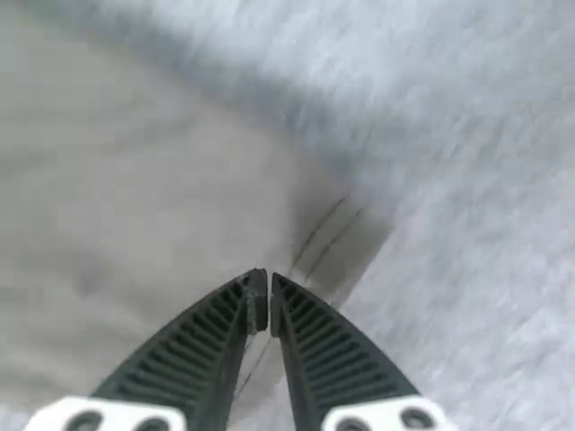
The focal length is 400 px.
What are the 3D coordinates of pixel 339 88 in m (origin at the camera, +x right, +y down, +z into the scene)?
(0.016, -0.049, 0.156)

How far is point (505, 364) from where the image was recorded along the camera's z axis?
21.0 centimetres

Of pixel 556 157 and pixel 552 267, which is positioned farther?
pixel 552 267

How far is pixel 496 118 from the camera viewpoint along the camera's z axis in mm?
160

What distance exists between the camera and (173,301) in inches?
7.64

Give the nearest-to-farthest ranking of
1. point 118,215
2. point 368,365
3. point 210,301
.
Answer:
point 368,365 < point 210,301 < point 118,215

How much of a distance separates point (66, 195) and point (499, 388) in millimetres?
233

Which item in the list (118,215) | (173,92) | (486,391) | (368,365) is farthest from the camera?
(486,391)

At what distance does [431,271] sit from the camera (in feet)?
0.617

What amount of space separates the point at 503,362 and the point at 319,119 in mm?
157

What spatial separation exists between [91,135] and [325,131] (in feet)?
0.308

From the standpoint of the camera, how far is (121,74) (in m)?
0.154

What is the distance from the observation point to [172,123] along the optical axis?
0.161 meters

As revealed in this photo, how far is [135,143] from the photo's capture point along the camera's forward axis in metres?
0.164

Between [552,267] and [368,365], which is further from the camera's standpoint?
[552,267]

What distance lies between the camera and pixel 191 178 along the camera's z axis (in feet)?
0.558

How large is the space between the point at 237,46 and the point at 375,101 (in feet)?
0.184

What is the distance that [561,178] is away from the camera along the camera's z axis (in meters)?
0.170

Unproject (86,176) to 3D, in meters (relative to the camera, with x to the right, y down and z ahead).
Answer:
(-0.087, -0.017, 0.170)

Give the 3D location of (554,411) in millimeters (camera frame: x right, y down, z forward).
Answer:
(143, 109, 224)

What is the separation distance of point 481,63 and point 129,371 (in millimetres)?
152

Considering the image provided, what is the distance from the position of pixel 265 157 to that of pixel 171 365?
98 millimetres

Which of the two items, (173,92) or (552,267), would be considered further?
(552,267)
